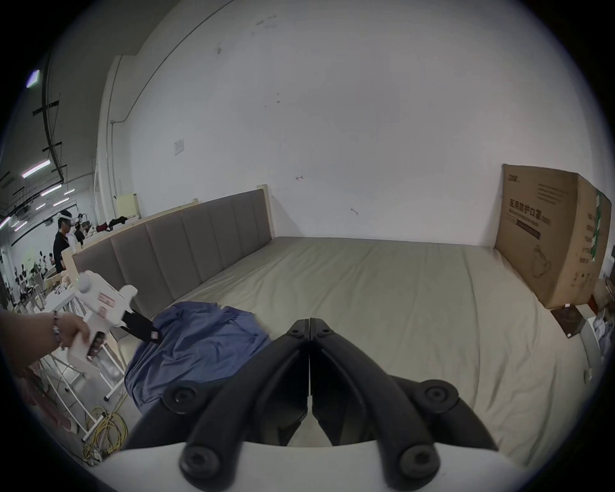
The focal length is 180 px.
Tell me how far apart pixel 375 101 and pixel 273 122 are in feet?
2.142

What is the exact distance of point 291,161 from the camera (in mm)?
1081

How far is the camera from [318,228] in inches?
46.54

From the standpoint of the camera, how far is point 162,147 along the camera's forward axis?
1607mm

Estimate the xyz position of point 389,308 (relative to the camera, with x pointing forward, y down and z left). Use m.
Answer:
(0.493, 0.187, -0.246)

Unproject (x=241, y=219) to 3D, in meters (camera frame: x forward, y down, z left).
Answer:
(0.999, -0.152, 0.383)

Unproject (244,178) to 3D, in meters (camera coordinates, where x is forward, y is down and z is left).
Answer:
(1.271, -0.515, 0.476)

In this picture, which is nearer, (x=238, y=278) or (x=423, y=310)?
(x=423, y=310)

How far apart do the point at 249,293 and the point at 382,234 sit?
0.801 meters

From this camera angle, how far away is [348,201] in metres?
1.038

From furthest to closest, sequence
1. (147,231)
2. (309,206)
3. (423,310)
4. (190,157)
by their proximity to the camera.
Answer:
(190,157)
(309,206)
(147,231)
(423,310)

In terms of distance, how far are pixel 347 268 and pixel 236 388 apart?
73.6 cm

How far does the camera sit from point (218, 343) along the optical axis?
42.9 cm

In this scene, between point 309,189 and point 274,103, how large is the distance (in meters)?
0.653

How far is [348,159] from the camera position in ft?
3.083

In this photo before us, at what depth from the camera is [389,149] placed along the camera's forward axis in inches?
32.54

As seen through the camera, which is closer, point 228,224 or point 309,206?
point 228,224

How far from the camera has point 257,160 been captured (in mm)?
1172

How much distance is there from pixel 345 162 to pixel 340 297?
752mm

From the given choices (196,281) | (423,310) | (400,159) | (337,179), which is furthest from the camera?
(337,179)

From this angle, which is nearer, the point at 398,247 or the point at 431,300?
the point at 431,300

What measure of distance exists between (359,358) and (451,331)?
495mm

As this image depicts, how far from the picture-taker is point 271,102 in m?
0.956
